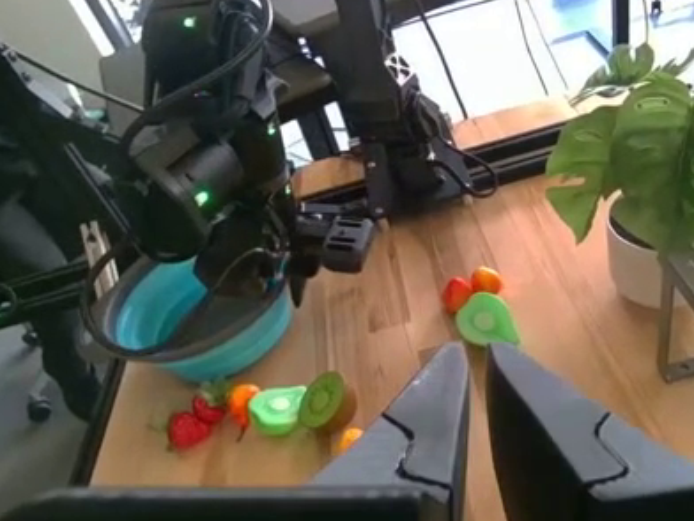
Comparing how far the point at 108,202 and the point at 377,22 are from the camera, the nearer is the point at 377,22.
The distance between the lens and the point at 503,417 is 9 centimetres.
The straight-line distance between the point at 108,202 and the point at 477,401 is 47 centimetres.
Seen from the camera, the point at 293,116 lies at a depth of 95 centimetres.
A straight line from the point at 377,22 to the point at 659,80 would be 31 centimetres long.
